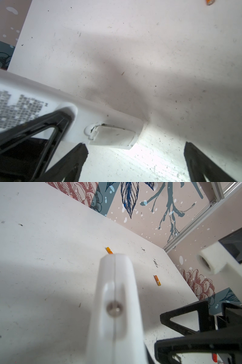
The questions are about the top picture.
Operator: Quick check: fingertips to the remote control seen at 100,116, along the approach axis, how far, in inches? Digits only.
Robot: 1.2
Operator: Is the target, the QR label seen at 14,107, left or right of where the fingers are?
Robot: left
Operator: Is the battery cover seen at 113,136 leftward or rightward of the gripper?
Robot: left
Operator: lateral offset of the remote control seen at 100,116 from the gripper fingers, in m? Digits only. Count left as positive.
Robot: 0.039
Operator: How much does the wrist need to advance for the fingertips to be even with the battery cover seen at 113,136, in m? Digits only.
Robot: 0.030
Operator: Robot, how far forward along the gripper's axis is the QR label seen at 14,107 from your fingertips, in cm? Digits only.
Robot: 0.6
